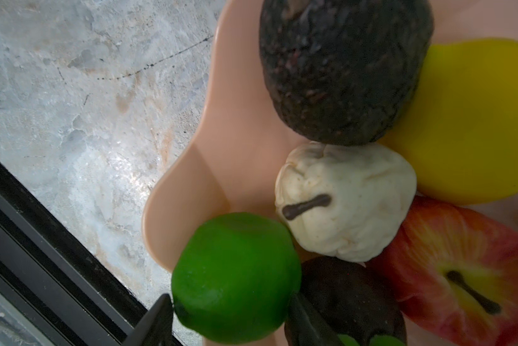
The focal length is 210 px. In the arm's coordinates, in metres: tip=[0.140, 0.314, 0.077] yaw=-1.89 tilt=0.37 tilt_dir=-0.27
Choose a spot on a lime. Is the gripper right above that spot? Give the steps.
Lime: at (235, 279)
Going straight down, the gripper lands at: (228, 305)
Offset right in the image ≈ 0.003 m
Offset up in the image ≈ 0.017 m
Image right, in the arm's axes = (cos(yaw), sin(yaw)) = (cos(-1.89), sin(-1.89)) = (-0.314, -0.949)
Image up, in the arm's axes = (-sin(yaw), cos(yaw)) = (0.949, -0.314)
Move = offset right · image right + offset up · image up = 0.003 · (-0.314, -0.949) + 0.017 · (0.949, -0.314) = (0.015, -0.008) m
Goal = tip + move = (0.140, 0.314) + (0.015, -0.008) = (0.155, 0.306) m
Distance to move = √(0.015² + (-0.008)²) = 0.017 m
Lined up (within 0.02 m)? 0.017 < 0.02, so yes
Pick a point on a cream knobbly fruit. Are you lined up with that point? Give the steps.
Cream knobbly fruit: at (344, 200)
Going straight down, the gripper lands at: (228, 305)
Offset right in the image ≈ 0.045 m
Offset up in the image ≈ 0.045 m
Image right, in the arm's axes = (cos(yaw), sin(yaw)) = (cos(-1.89), sin(-1.89)) = (-0.314, -0.949)
Image up, in the arm's axes = (-sin(yaw), cos(yaw)) = (0.949, -0.314)
Move = offset right · image right + offset up · image up = 0.045 · (-0.314, -0.949) + 0.045 · (0.949, -0.314) = (0.029, -0.057) m
Goal = tip + move = (0.140, 0.314) + (0.029, -0.057) = (0.169, 0.257) m
Distance to move = √(0.029² + (-0.057)²) = 0.064 m
Lined up (within 0.02 m)? 0.064 ≥ 0.02, so no
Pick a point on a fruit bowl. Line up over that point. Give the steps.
Fruit bowl: at (181, 200)
Going straight down, the gripper lands at: (228, 305)
Offset right in the image ≈ -0.023 m
Offset up in the image ≈ 0.042 m
Image right, in the arm's axes = (cos(yaw), sin(yaw)) = (cos(-1.89), sin(-1.89)) = (-0.314, -0.949)
Image up, in the arm's axes = (-sin(yaw), cos(yaw)) = (0.949, -0.314)
Move = offset right · image right + offset up · image up = -0.023 · (-0.314, -0.949) + 0.042 · (0.949, -0.314) = (0.047, 0.009) m
Goal = tip + move = (0.140, 0.314) + (0.047, 0.009) = (0.187, 0.323) m
Distance to move = √(0.047² + 0.009²) = 0.048 m
Lined up before the move (within 0.02 m)? 0.048 ≥ 0.02, so no
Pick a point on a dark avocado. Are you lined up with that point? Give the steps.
Dark avocado: at (344, 70)
Going straight down, the gripper lands at: (228, 305)
Offset right in the image ≈ 0.034 m
Offset up in the image ≈ 0.084 m
Image right, in the arm's axes = (cos(yaw), sin(yaw)) = (cos(-1.89), sin(-1.89)) = (-0.314, -0.949)
Image up, in the arm's axes = (-sin(yaw), cos(yaw)) = (0.949, -0.314)
Move = offset right · image right + offset up · image up = 0.034 · (-0.314, -0.949) + 0.084 · (0.949, -0.314) = (0.069, -0.059) m
Goal = tip + move = (0.140, 0.314) + (0.069, -0.059) = (0.209, 0.255) m
Distance to move = √(0.069² + (-0.059)²) = 0.091 m
Lined up (within 0.02 m)? 0.091 ≥ 0.02, so no
